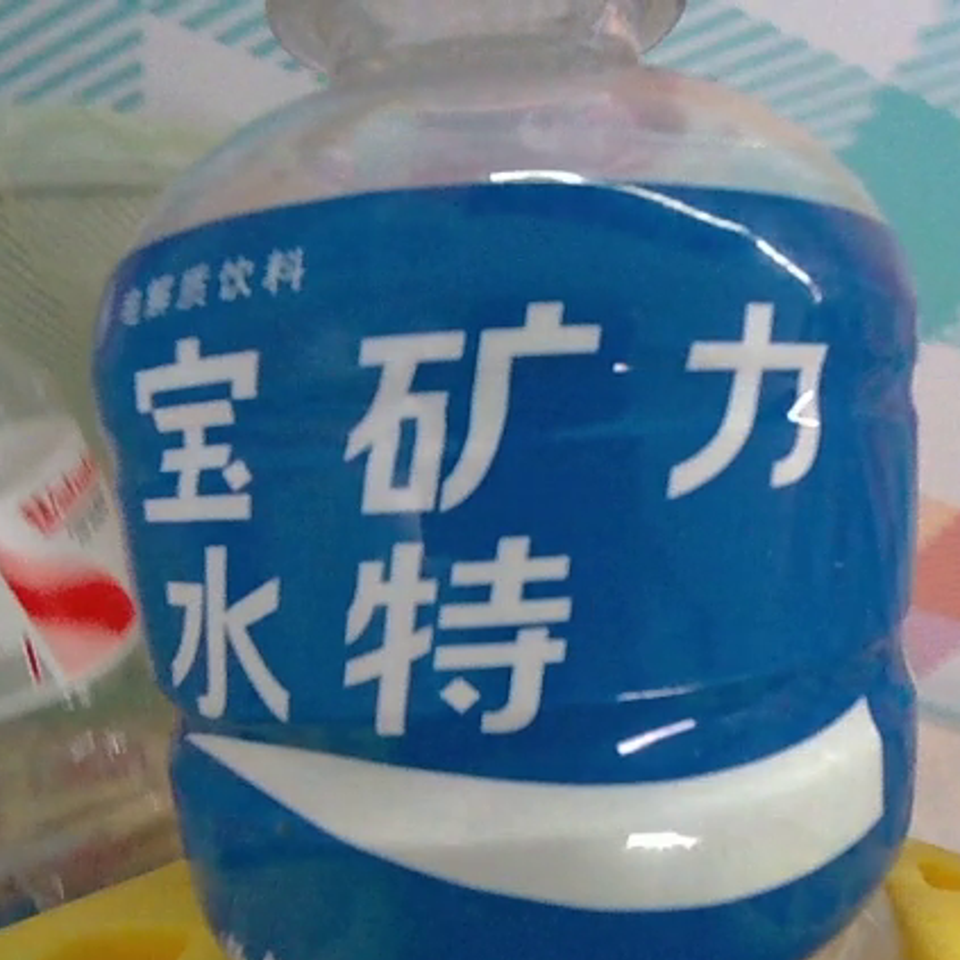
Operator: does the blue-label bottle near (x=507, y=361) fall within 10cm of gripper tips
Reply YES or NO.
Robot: YES.
